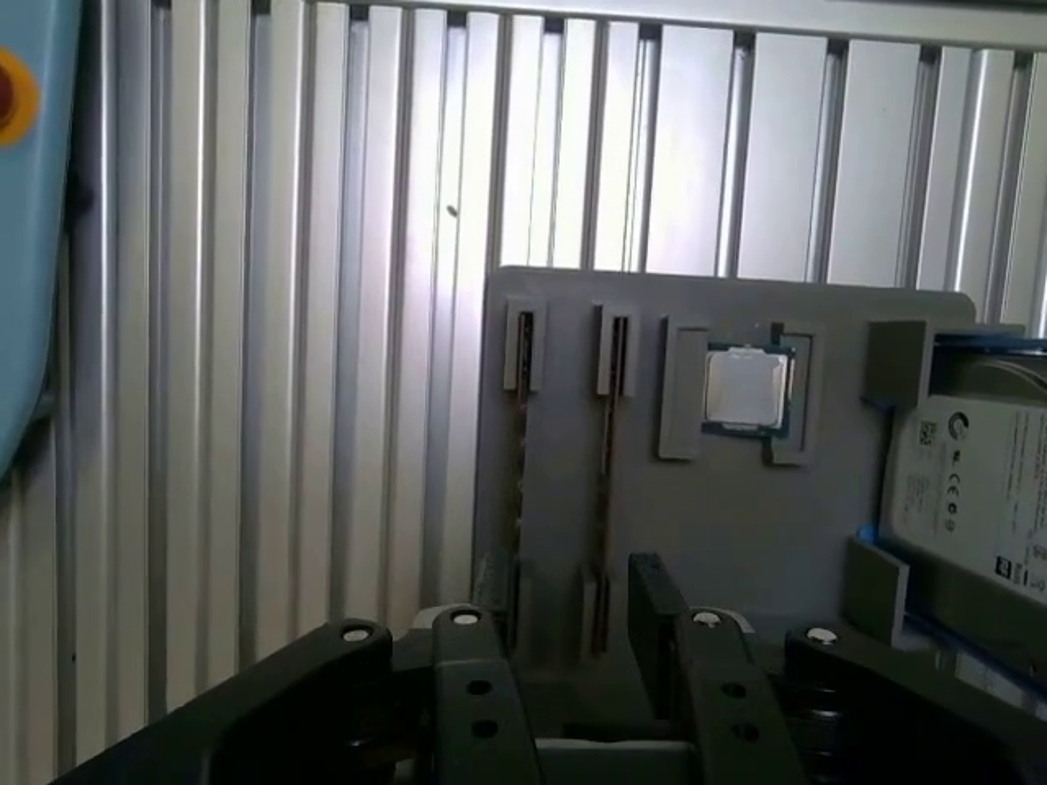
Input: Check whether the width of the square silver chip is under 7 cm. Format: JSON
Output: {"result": true}
